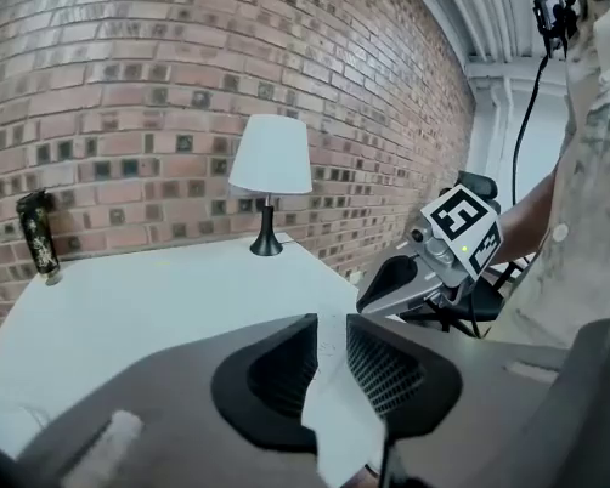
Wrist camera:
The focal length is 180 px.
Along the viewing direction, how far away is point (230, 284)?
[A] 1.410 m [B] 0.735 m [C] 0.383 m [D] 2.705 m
C

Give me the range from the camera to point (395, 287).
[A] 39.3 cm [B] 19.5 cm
B

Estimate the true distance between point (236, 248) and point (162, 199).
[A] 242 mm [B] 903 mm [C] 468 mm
A

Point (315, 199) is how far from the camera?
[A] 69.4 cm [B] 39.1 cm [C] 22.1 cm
A

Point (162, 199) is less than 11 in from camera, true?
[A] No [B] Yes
A

